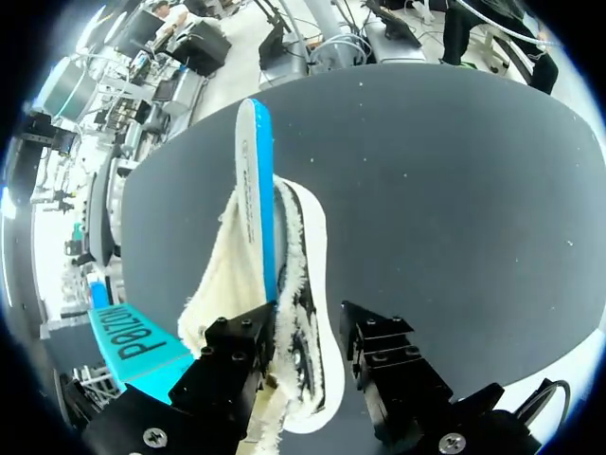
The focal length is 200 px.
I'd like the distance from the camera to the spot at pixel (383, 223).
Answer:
The spot at pixel (383, 223) sits about 15.7 cm away.
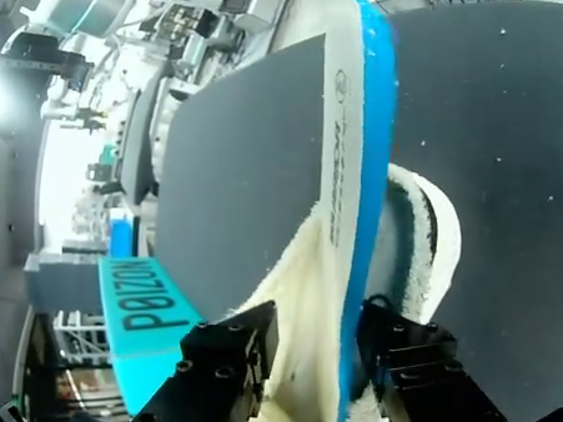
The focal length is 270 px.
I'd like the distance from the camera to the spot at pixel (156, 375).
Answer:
The spot at pixel (156, 375) sits about 26.6 cm away.
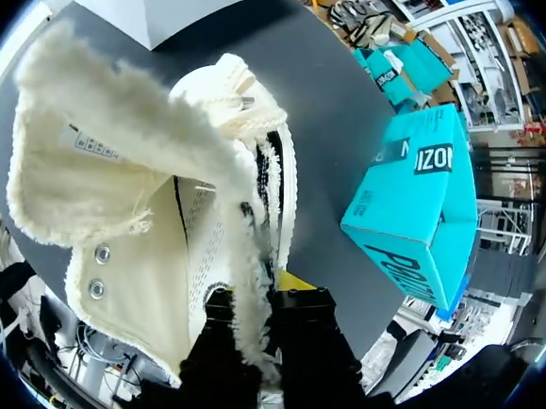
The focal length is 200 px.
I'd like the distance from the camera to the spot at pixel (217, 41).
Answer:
The spot at pixel (217, 41) sits about 20.8 cm away.
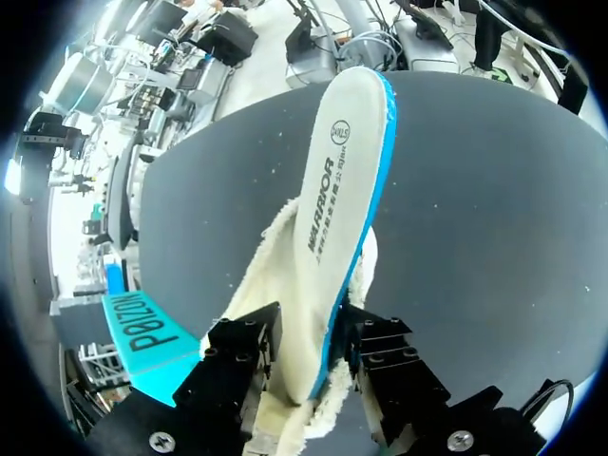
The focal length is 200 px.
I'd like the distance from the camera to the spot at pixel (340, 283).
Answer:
The spot at pixel (340, 283) sits about 8.8 cm away.
